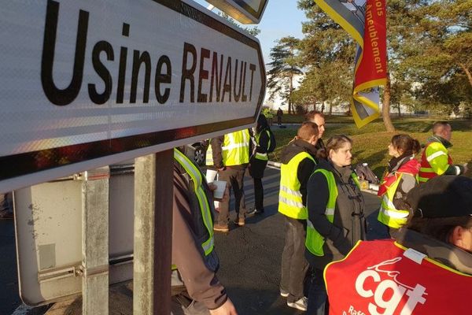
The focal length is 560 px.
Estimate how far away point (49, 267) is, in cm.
276.6
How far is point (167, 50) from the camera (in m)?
2.333
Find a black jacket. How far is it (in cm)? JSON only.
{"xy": [343, 213], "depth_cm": 435.3}
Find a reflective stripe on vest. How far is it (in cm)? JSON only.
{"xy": [199, 197], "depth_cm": 325.0}
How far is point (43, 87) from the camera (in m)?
2.041
